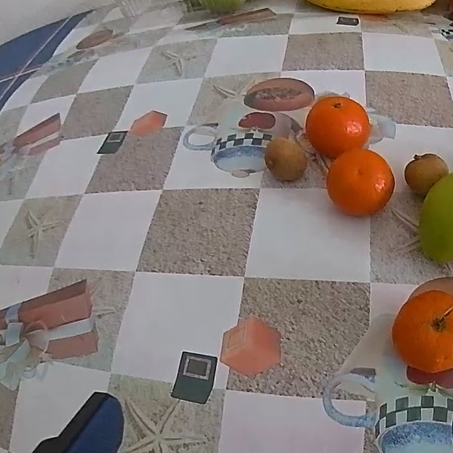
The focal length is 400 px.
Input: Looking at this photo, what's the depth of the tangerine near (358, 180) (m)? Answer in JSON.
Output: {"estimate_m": 0.198}
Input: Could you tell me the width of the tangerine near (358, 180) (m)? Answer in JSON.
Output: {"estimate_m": 0.036}
